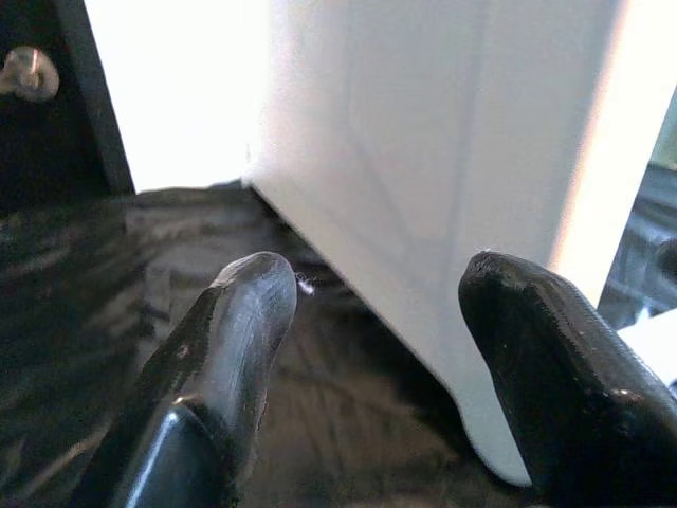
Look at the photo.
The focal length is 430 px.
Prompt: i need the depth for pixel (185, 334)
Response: 7 centimeters

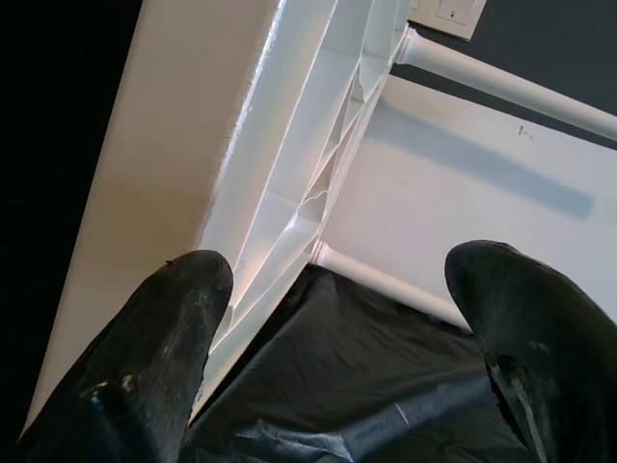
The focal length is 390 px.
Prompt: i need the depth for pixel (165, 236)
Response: 11 centimeters

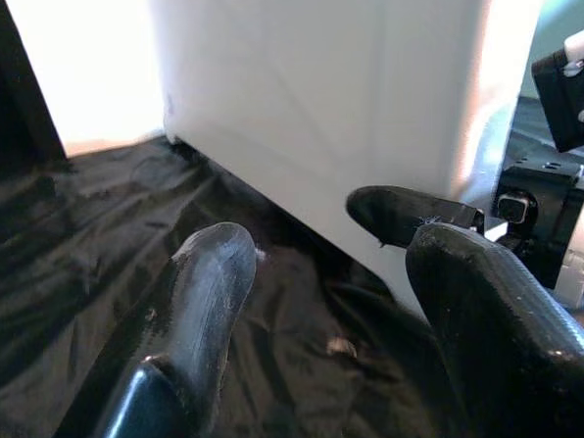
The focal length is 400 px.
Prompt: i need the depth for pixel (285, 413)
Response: 21 centimeters

